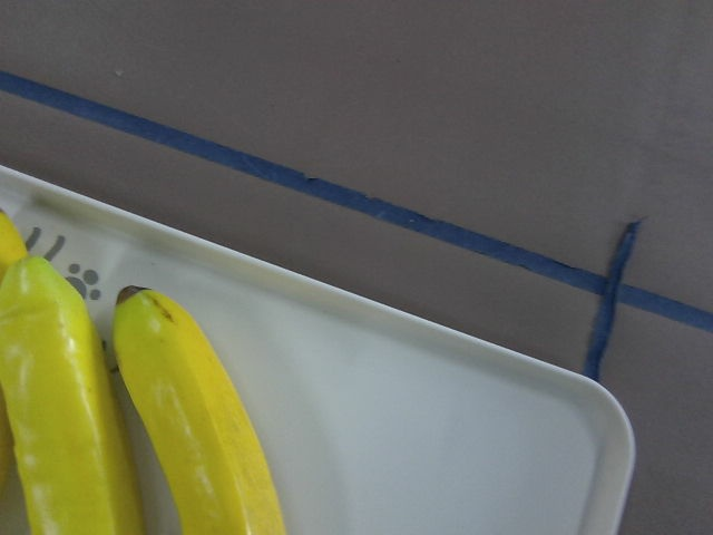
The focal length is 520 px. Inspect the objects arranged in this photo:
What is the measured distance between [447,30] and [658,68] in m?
0.122

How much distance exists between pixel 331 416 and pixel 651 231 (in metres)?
0.191

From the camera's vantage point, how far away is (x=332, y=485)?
233 millimetres

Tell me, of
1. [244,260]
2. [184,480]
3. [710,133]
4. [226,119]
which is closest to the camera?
[184,480]

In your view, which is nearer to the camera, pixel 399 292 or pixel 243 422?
pixel 243 422

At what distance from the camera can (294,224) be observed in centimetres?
25.6

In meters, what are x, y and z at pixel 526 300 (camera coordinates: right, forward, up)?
(0.085, 0.259, -0.015)

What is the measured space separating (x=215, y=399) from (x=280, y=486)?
60 millimetres

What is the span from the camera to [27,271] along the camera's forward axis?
0.199 m

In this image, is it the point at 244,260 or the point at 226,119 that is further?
the point at 226,119

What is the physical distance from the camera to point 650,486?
24.8 cm

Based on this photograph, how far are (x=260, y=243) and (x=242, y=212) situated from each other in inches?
0.71

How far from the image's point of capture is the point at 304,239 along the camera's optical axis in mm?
255

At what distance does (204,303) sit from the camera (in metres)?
0.243

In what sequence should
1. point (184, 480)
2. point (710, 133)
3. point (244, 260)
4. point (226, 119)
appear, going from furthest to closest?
point (710, 133)
point (226, 119)
point (244, 260)
point (184, 480)

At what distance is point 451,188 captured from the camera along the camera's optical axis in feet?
0.875

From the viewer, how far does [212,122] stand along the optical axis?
26.2cm

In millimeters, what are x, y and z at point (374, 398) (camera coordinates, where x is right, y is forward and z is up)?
(8, 241, -60)

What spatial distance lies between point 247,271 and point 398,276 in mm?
73

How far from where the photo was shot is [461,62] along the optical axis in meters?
0.281

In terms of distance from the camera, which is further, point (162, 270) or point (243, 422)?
point (162, 270)

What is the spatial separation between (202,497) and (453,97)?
0.733 feet

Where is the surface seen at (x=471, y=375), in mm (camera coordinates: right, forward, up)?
(55, 247, -50)
